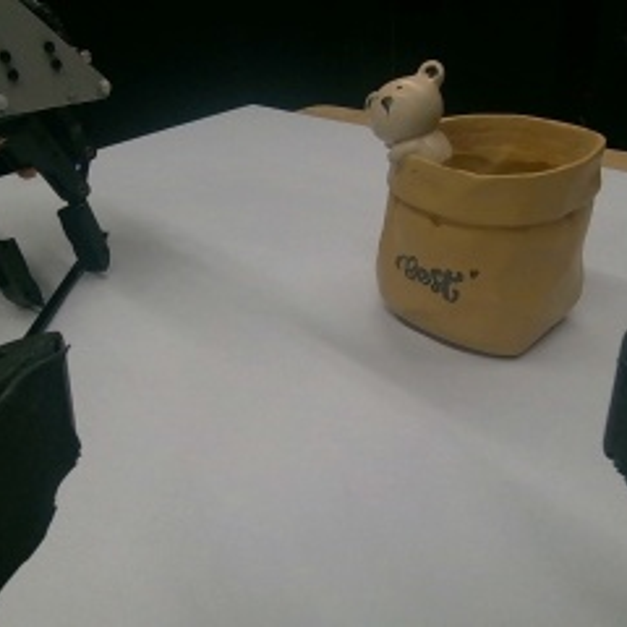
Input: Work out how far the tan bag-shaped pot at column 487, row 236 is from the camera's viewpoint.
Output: 20.2 centimetres
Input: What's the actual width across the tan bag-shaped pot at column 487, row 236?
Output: 7.5 centimetres
